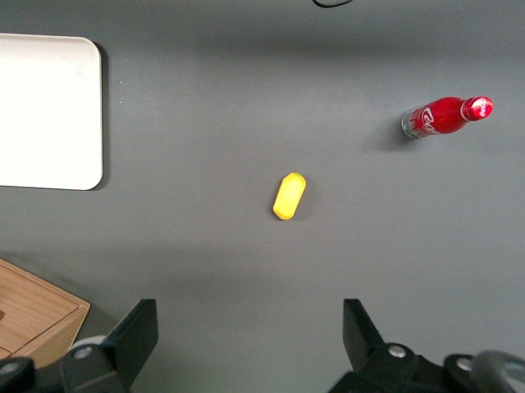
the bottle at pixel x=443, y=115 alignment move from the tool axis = 25.0 centimeters to the right / 12.8 centimeters up
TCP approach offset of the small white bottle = not in view
